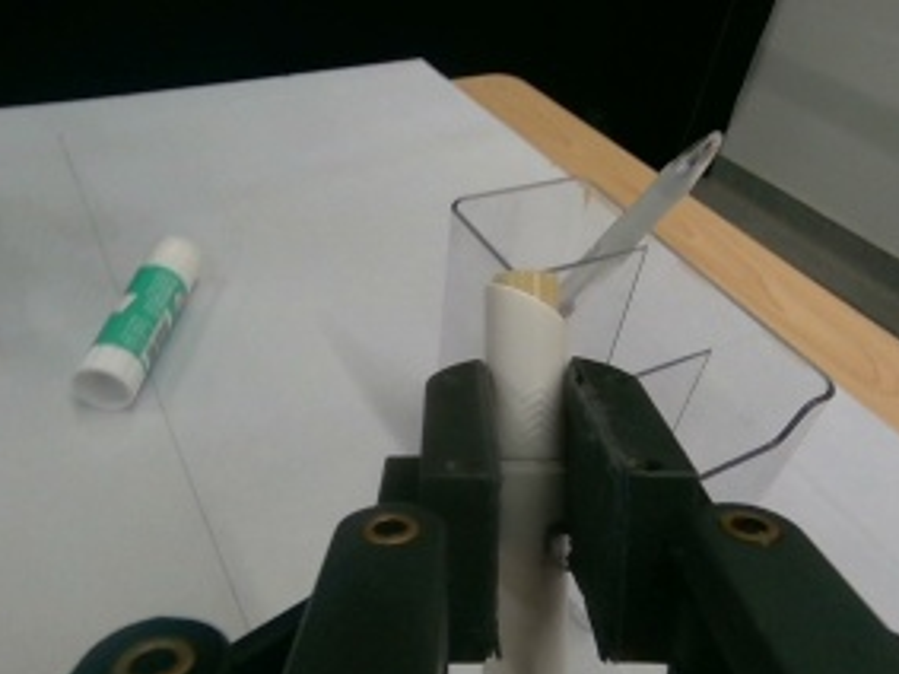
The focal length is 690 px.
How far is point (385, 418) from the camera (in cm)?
30.5
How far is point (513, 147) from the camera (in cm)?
50.7
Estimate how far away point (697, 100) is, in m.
1.320
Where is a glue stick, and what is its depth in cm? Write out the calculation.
Pixel: (119, 360)
Opposite edges: (116, 311), (166, 337)
Apparent size = √((166 − 116)² + (337 − 311)²) = 56 px
Physical size ≈ 2.3 cm
Depth = focal length × physical size ÷ apparent size = 690 × 2.3 ÷ 56 = 28.3 cm
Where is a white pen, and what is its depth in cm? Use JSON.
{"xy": [633, 227], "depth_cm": 24.0}
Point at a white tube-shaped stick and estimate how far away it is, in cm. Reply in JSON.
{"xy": [525, 325], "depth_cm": 8.8}
